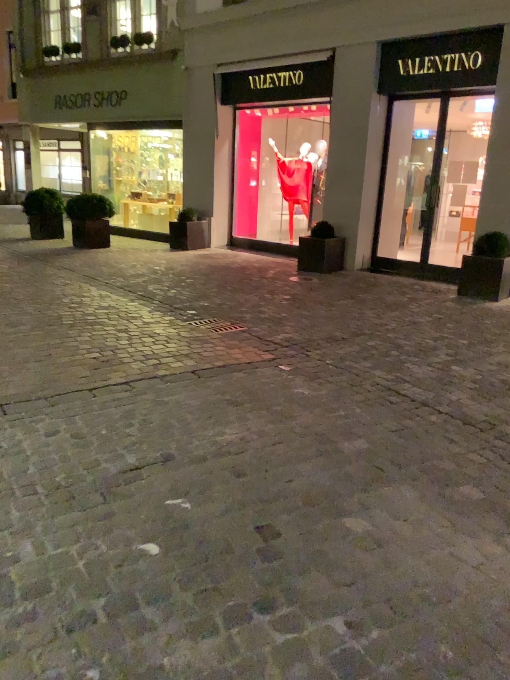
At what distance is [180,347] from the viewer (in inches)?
169

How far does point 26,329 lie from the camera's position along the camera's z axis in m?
4.56

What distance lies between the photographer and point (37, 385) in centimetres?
343

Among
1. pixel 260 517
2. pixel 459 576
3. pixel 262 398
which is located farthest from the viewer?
pixel 262 398

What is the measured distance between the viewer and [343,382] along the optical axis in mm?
3725

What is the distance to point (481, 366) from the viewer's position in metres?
4.22

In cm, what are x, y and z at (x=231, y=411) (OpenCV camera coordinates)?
(-13, 44, 314)

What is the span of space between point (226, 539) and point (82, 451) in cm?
94

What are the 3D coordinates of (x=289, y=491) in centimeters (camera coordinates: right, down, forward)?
(15, 66, 234)

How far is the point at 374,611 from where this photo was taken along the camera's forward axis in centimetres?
169

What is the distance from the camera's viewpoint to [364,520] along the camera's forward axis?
7.07 feet

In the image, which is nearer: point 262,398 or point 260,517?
point 260,517

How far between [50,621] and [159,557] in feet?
1.29

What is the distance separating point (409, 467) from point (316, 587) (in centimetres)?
101

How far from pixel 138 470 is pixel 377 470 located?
107 centimetres

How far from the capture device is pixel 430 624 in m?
1.65

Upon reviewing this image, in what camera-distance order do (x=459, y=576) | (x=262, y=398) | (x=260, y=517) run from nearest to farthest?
(x=459, y=576) → (x=260, y=517) → (x=262, y=398)

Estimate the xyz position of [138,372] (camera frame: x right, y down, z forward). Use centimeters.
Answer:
(-77, 26, 373)

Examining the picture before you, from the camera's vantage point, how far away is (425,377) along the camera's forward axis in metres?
3.93

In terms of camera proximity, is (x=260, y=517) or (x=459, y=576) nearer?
(x=459, y=576)

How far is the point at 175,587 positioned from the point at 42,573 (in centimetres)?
43

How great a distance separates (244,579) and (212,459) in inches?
32.4
